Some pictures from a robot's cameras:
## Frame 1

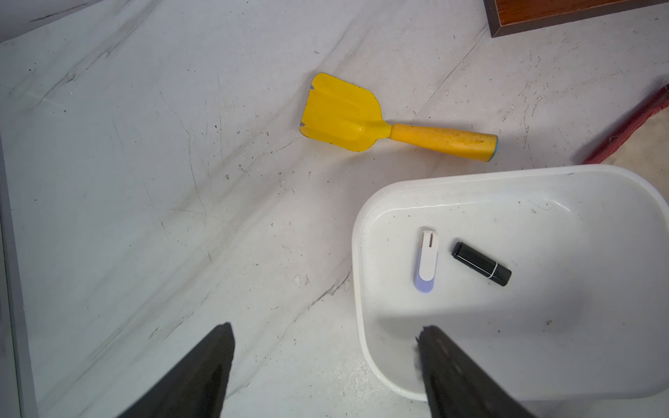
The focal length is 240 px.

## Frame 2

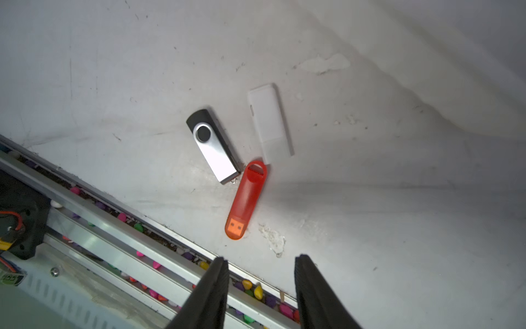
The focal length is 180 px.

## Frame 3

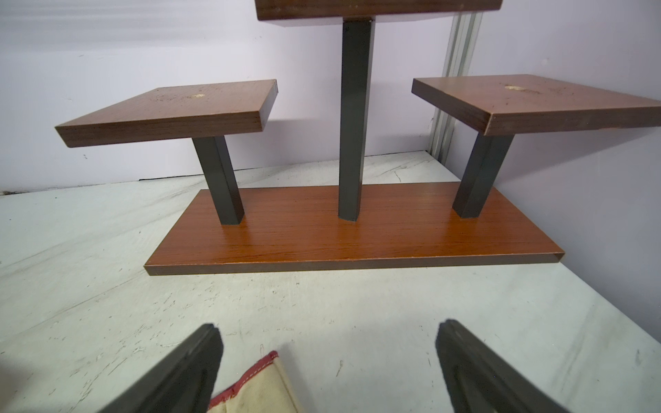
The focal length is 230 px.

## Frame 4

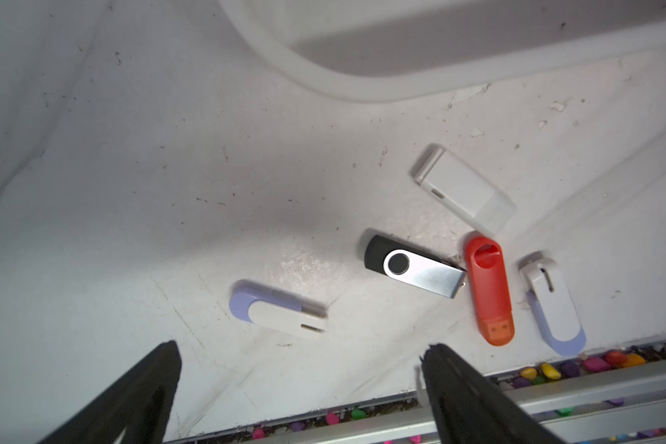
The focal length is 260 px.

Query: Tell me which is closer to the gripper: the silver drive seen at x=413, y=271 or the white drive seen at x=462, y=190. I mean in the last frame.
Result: Closest is the silver drive.
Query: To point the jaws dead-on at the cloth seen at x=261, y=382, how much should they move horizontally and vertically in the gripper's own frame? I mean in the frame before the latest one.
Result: Move 4.8 centimetres left and 9.3 centimetres down.
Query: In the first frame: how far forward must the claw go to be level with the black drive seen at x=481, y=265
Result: About 12.5 centimetres.
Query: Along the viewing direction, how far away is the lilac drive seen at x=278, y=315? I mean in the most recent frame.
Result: 15.4 centimetres.
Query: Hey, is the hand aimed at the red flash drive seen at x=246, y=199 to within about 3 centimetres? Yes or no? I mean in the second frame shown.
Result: Yes
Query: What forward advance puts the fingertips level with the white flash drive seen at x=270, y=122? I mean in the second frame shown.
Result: 6.7 centimetres ahead.
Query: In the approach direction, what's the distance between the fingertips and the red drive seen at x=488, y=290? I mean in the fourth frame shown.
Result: 4.7 centimetres ahead.
